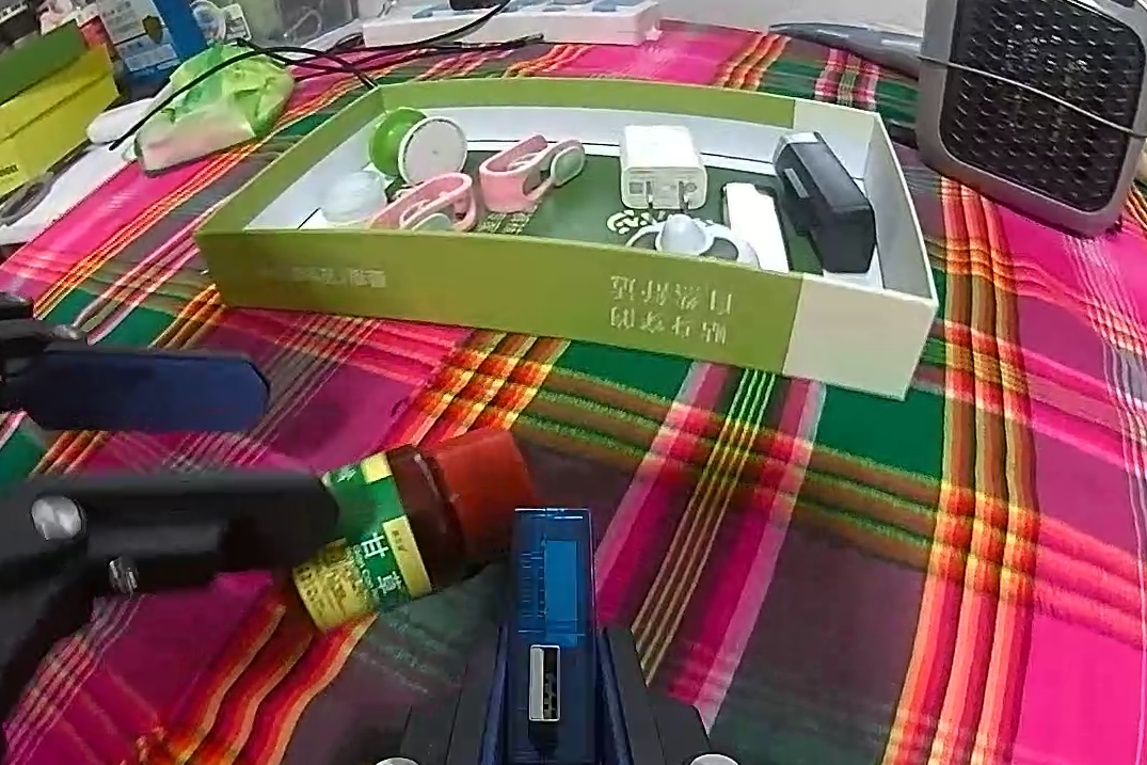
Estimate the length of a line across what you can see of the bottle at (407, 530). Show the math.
True size ≈ 3.0 cm
Edge pixels: (378, 454), (430, 591)
Apparent size = √((430 − 378)² + (591 − 454)²) = 147 px
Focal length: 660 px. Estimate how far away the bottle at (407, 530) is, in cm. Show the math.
Distance from the camera = focal length × true size / apparent size = 660 × 3.0 / 147 = 13.5 cm
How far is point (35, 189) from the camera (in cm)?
40.2
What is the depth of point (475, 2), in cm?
43.9
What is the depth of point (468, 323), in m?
0.198
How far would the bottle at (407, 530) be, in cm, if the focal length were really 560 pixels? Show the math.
Distance from the camera = focal length × true size / apparent size = 560 × 3.0 / 147 = 11.4 cm
